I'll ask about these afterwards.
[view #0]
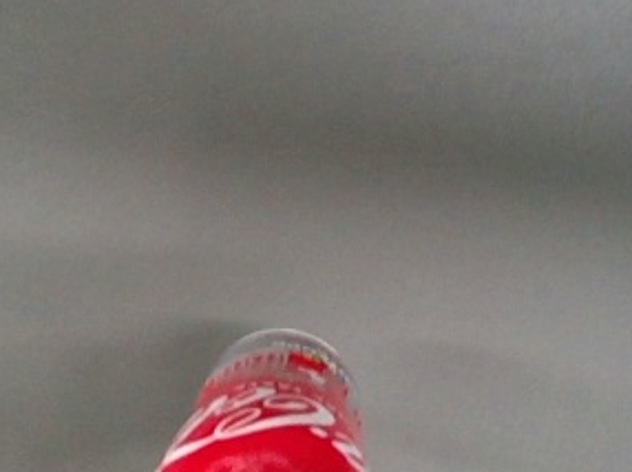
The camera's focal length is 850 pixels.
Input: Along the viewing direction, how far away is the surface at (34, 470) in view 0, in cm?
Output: That's 38.6 cm.
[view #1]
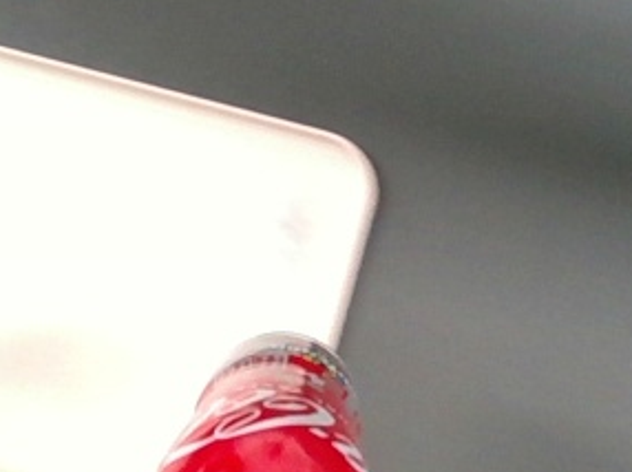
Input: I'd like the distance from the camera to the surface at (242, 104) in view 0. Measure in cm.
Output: Looks like 37.5 cm.
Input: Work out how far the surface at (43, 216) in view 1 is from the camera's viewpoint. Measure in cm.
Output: The depth is 52.4 cm.
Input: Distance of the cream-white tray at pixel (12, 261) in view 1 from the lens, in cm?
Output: Roughly 52.6 cm.
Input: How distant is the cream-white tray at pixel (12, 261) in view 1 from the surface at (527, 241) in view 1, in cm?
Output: Looks like 31.5 cm.
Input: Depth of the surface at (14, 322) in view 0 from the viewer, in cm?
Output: About 38.1 cm from the camera.
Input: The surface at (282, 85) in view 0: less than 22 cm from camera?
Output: no
